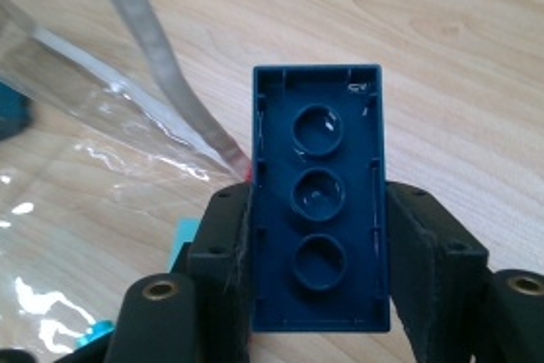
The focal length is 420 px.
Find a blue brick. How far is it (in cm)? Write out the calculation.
Pixel: (318, 198)
Endpoints: (316, 68), (321, 331)
Apparent span = sqrt((321 - 316)^2 + (331 - 68)^2) = 263 px
Real span ≈ 6.3 cm
Distance = focal length * real span / apparent span = 420 * 6.3 / 263 = 10.1 cm
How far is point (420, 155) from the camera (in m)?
0.217
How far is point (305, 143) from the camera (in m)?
0.106
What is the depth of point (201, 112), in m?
0.163
